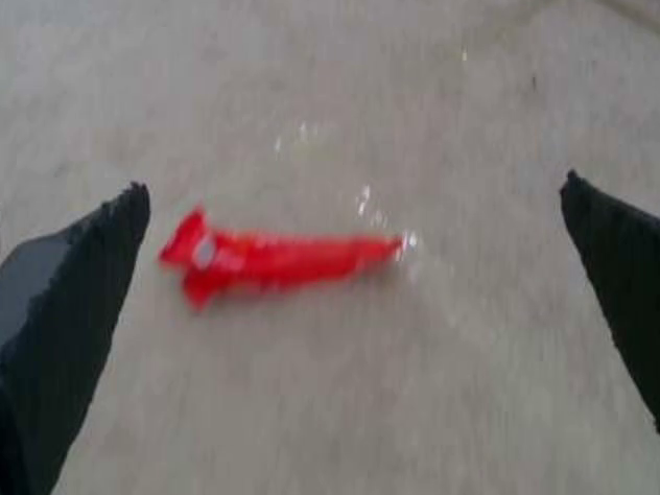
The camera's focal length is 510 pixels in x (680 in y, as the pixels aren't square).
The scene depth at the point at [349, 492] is 405 millimeters.
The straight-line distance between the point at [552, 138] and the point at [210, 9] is 509 millimeters.
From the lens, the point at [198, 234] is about 468 millimeters away.
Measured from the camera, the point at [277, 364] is 456 millimeters away.
